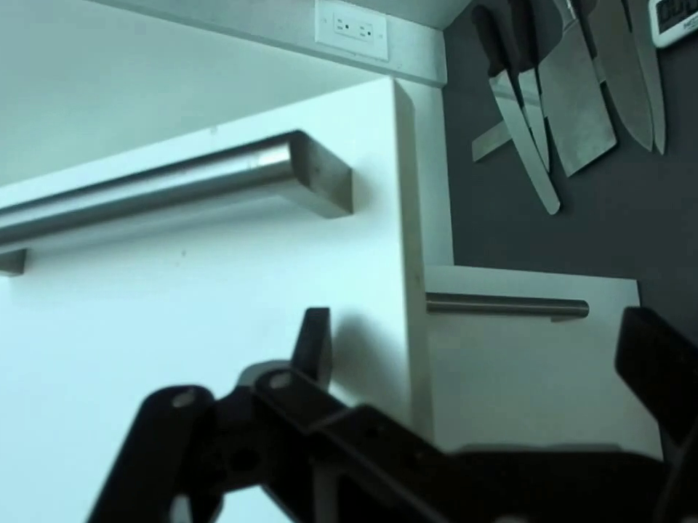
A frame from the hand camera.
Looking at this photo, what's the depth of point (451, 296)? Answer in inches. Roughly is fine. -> 16 in.
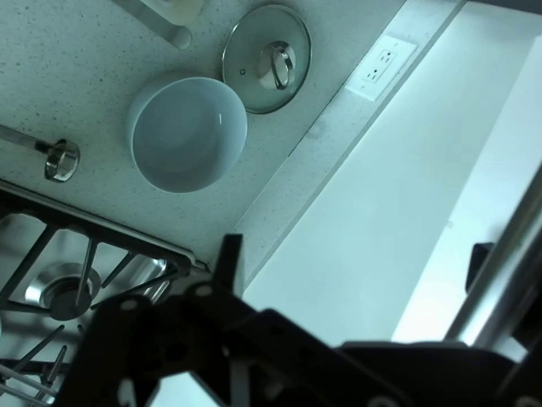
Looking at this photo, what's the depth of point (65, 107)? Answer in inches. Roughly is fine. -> 21 in.
